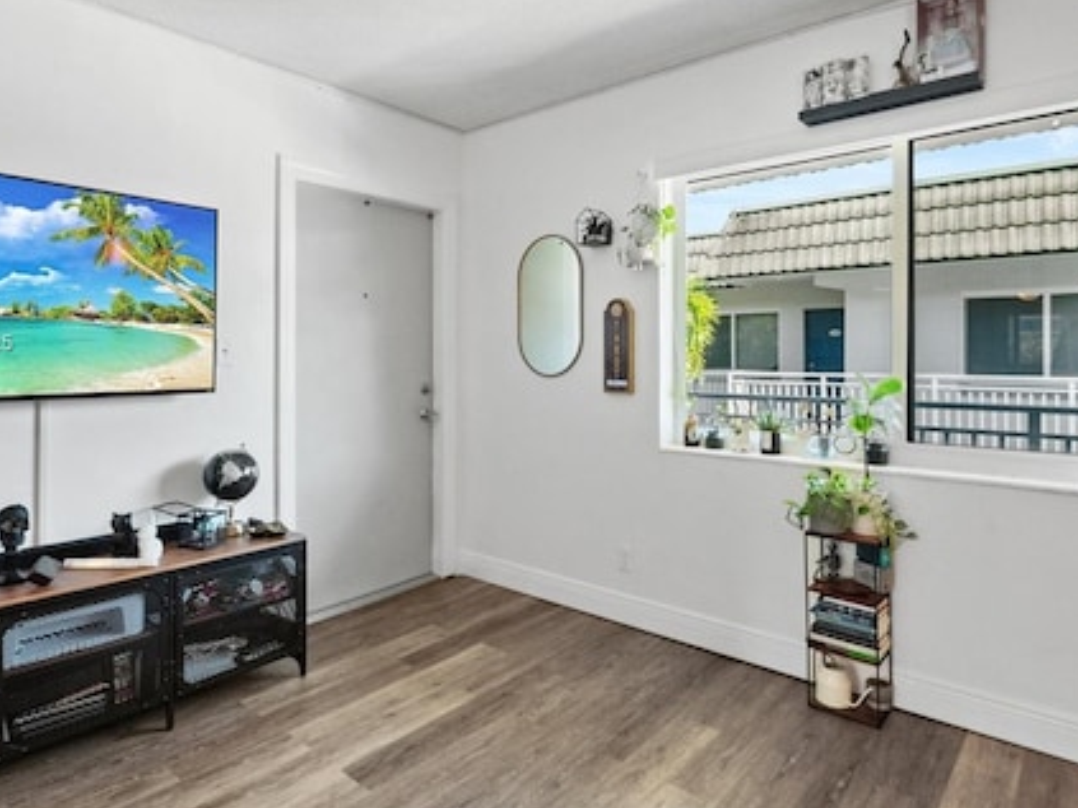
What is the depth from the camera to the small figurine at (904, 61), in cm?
260.2
